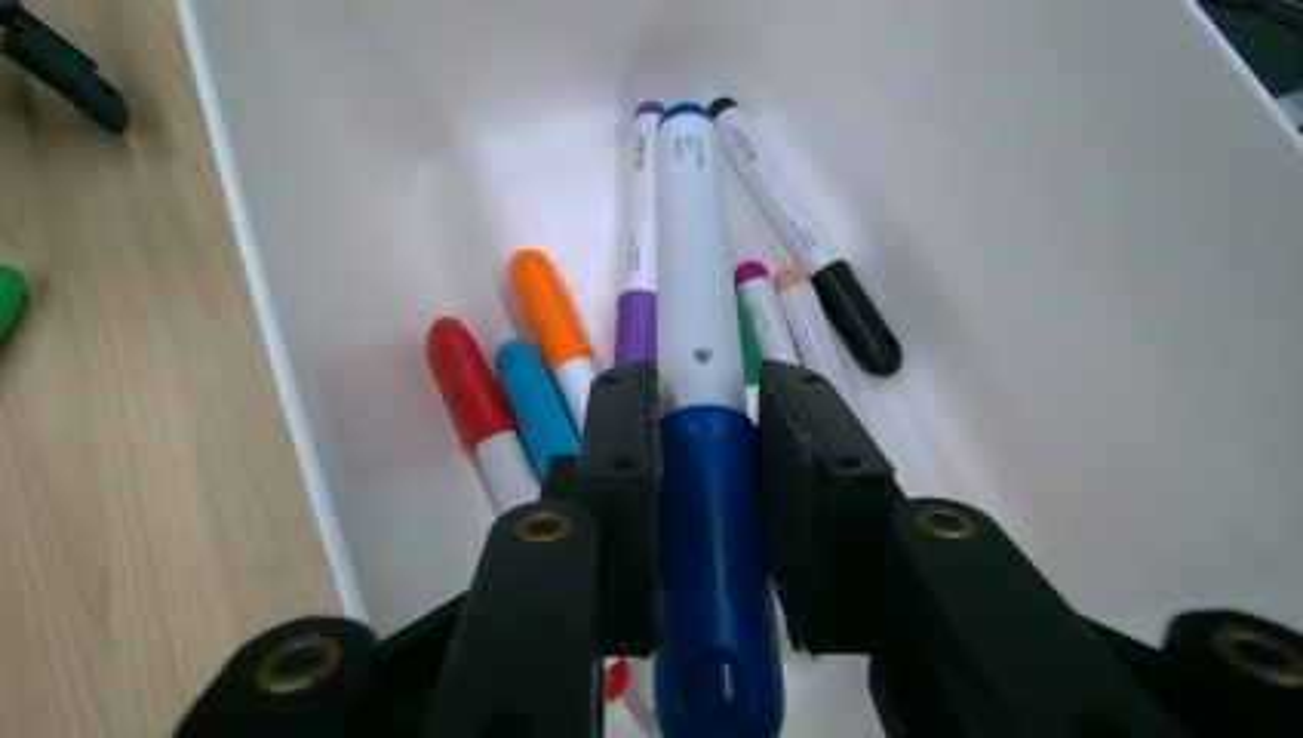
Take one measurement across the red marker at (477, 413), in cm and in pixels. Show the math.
Physical size ≈ 1.8 cm
Opposite edges: (455, 424), (505, 401)
Size in the image = √((505 - 455)² + (424 - 401)²) = 55 px
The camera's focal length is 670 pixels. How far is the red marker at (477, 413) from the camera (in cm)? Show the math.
Depth = focal length × physical size / size in the image = 670 × 1.8 / 55 = 21.9 cm
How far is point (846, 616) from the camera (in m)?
0.08
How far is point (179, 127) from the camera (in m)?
0.26
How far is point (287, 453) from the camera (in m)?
0.23
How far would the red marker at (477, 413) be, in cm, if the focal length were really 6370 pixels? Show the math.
Depth = focal length × physical size / size in the image = 6370 × 1.8 / 55 = 208.5 cm
